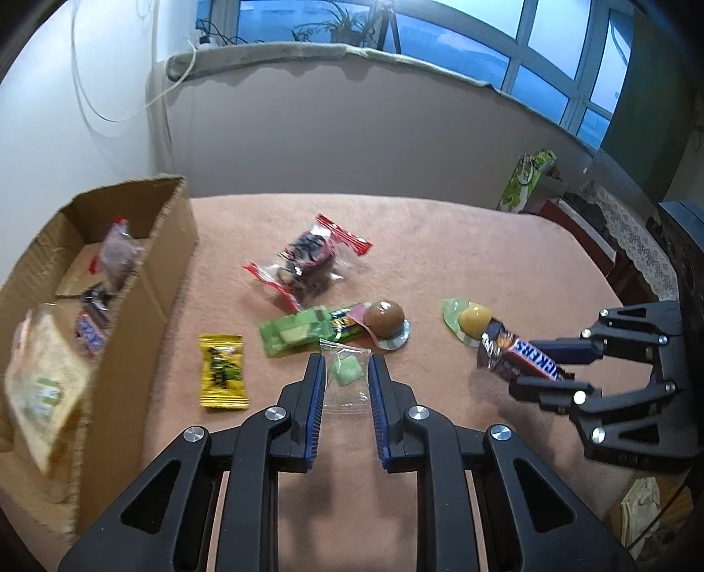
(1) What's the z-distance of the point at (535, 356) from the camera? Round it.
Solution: 5 inches
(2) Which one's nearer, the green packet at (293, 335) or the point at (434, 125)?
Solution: The green packet at (293, 335)
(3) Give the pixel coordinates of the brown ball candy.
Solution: (386, 315)
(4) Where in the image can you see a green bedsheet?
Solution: This photo doesn't show any green bedsheet.
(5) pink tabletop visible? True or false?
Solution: True
